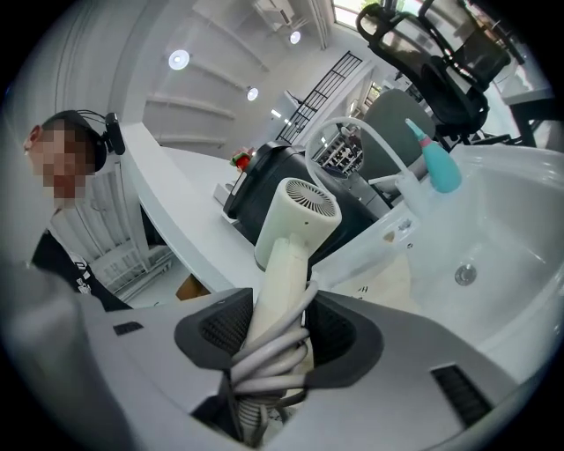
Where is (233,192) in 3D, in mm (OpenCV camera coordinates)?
(-234, -157, 626)

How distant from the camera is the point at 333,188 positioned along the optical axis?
0.56 metres

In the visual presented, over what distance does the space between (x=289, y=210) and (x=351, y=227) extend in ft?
1.82

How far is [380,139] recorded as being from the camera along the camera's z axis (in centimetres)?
23.6

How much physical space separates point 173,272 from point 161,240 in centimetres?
126.7

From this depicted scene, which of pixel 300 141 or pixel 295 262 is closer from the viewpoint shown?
pixel 295 262

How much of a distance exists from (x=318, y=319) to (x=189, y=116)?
515.4 centimetres

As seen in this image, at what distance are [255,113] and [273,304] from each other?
258.04 inches

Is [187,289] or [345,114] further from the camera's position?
[345,114]

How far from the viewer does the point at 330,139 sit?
15.846 feet

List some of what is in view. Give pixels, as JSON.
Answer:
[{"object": "grey cord", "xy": [264, 365]}]

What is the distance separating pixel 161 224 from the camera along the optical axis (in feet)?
1.89

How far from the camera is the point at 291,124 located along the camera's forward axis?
5072mm

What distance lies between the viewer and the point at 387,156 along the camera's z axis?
0.41 meters

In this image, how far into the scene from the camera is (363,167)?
54.9 centimetres

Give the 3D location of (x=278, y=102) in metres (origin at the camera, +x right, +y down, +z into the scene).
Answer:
(-0.077, -5.148, 4.468)

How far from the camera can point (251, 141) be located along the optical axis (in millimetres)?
5429

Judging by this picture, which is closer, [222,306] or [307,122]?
[222,306]
